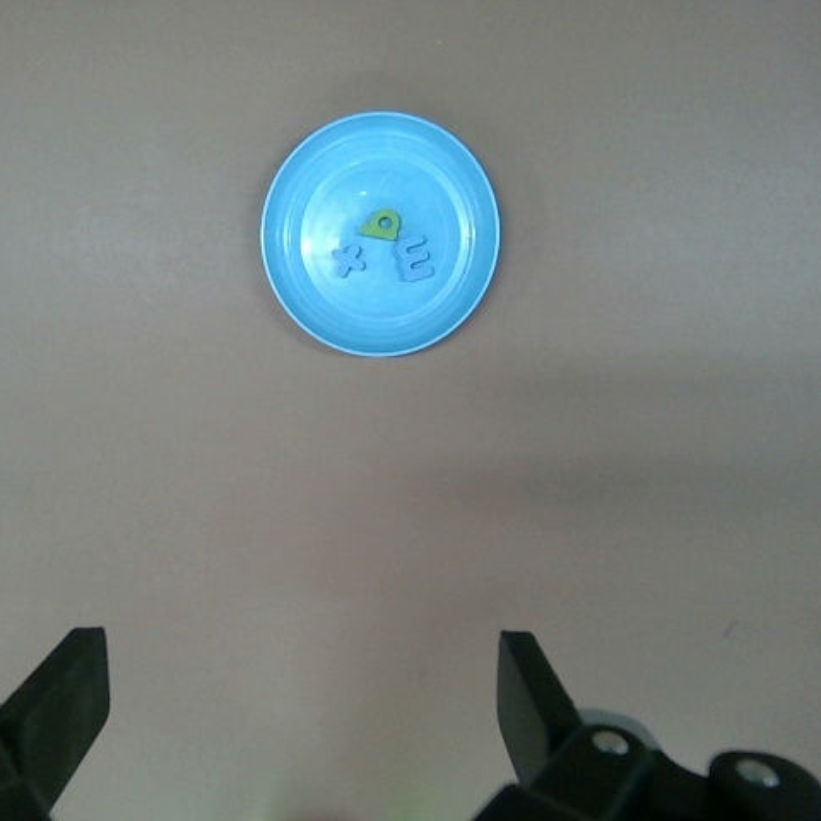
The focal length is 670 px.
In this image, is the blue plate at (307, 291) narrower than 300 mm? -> yep
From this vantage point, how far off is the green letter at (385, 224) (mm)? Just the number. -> 564
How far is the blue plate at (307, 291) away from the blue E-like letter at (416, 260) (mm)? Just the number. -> 97
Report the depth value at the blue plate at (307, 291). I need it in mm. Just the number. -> 571
